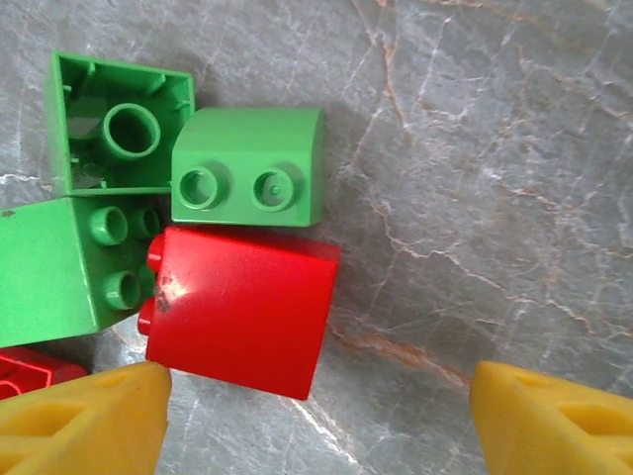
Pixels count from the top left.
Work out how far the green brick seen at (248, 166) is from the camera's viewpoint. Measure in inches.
approx. 3.3in
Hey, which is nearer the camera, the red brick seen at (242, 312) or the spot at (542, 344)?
the red brick seen at (242, 312)
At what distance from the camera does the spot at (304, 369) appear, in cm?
approx. 8.4cm
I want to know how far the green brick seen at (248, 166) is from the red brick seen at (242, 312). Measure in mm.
approx. 32mm
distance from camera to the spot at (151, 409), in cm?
approx. 8.3cm
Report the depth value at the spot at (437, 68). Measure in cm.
approx. 10.6cm
